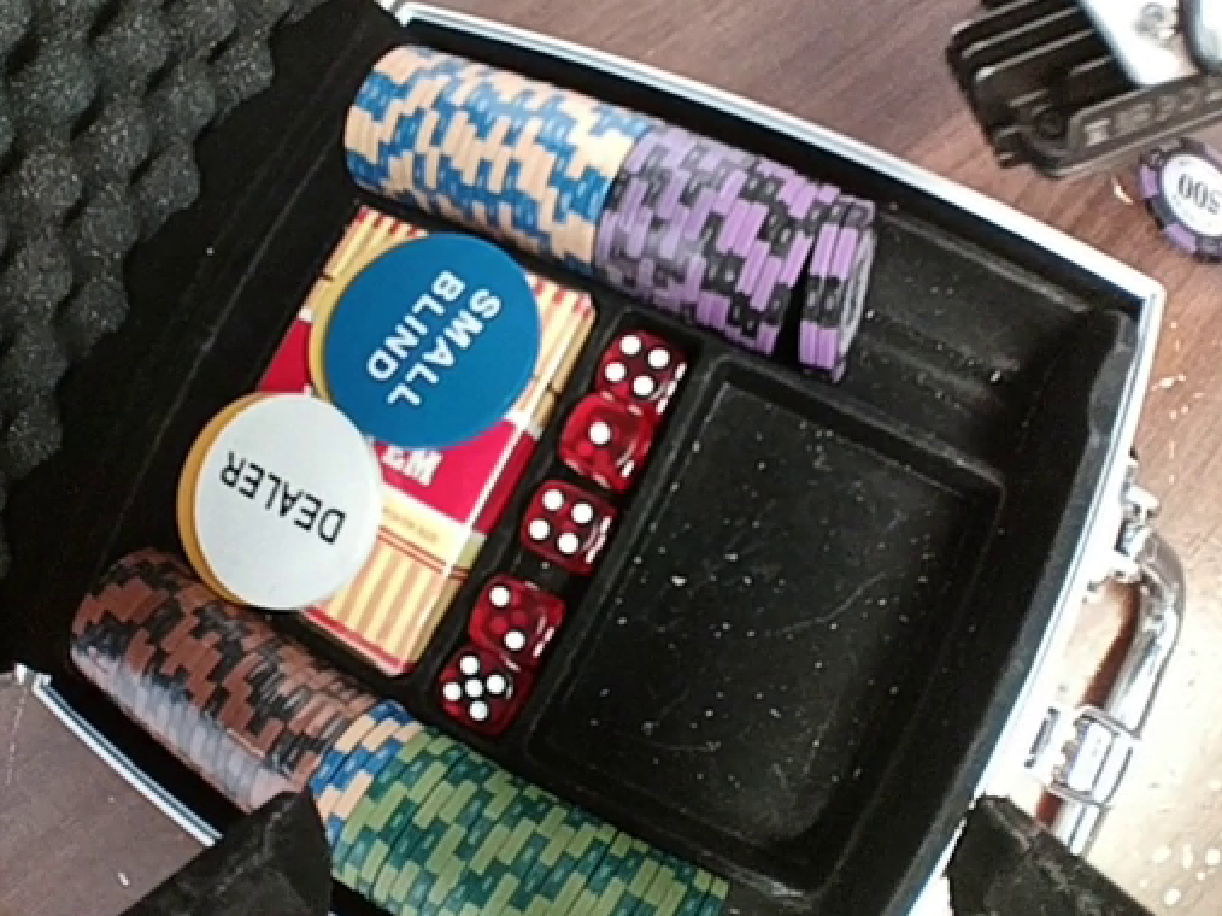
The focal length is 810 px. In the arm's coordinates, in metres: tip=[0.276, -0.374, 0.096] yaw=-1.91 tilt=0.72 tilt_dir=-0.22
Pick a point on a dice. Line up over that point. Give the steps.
Dice: at (570, 521)
Spot straight below the gripper: (673, 773)
Offset right in the picture ≈ -0.021 m
Offset up in the picture ≈ 0.054 m
Picture right, in the arm's axes = (cos(yaw), sin(yaw)) = (cos(-1.91), sin(-1.91)) = (-0.333, -0.943)
Picture up, in the arm's axes = (-sin(yaw), cos(yaw)) = (0.943, -0.333)
Move = offset right * picture right + offset up * picture up = -0.021 * (-0.333, -0.943) + 0.054 * (0.943, -0.333) = (0.058, 0.002) m
Goal = tip + move = (0.276, -0.374) + (0.058, 0.002) = (0.334, -0.372) m
Distance to move = sqrt(0.058^2 + 0.002^2) = 0.058 m
Lined up to begin with (within 0.02 m)? 0.058 >= 0.02, so no
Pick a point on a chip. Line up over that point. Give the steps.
Chip: at (1196, 196)
Spot straight below the gripper: (673, 773)
Offset right in the picture ≈ 0.153 m
Offset up in the picture ≈ 0.144 m
Picture right, in the arm's axes = (cos(yaw), sin(yaw)) = (cos(-1.91), sin(-1.91)) = (-0.333, -0.943)
Picture up, in the arm's axes = (-sin(yaw), cos(yaw)) = (0.943, -0.333)
Move = offset right * picture right + offset up * picture up = 0.153 * (-0.333, -0.943) + 0.144 * (0.943, -0.333) = (0.085, -0.192) m
Goal = tip + move = (0.276, -0.374) + (0.085, -0.192) = (0.361, -0.566) m
Distance to move = sqrt(0.085^2 + (-0.192)^2) = 0.210 m
Lined up to begin with (within 0.02 m)? 0.210 >= 0.02, so no
